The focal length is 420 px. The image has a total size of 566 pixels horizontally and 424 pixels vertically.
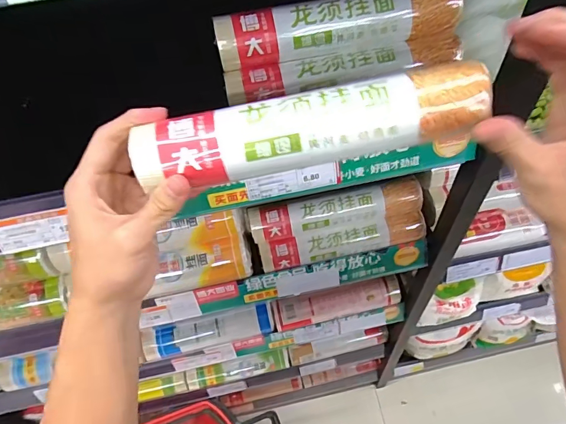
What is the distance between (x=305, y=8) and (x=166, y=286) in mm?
385

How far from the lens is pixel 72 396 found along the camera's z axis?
298 mm

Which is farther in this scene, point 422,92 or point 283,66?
point 283,66

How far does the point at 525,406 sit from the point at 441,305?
22.7cm

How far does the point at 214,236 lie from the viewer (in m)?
0.552

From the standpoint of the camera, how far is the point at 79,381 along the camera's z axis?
297 mm

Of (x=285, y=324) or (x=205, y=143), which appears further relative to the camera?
(x=285, y=324)

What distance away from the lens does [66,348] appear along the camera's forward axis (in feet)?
0.971

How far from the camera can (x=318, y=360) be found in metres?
0.997

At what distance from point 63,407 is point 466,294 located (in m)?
0.751

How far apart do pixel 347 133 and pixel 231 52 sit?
17.9 cm

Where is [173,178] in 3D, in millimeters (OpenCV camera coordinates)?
(-72, -22, 278)

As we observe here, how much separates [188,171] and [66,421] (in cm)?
19.4

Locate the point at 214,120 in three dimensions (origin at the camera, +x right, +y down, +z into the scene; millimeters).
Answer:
(-45, -61, 278)

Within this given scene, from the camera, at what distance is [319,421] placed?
4.318 ft

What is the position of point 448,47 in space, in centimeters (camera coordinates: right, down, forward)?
(16.6, -16.5, 40.8)

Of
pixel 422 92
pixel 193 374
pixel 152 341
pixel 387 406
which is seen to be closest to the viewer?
pixel 422 92

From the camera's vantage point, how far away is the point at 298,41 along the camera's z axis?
1.295 feet

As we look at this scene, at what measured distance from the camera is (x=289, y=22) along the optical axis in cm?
38.7

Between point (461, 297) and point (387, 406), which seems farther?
point (387, 406)

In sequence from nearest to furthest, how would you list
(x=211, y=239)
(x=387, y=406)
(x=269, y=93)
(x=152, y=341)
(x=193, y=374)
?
(x=269, y=93) < (x=211, y=239) < (x=152, y=341) < (x=193, y=374) < (x=387, y=406)

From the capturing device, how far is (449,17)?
396mm

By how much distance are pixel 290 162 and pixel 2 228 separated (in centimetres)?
29.2
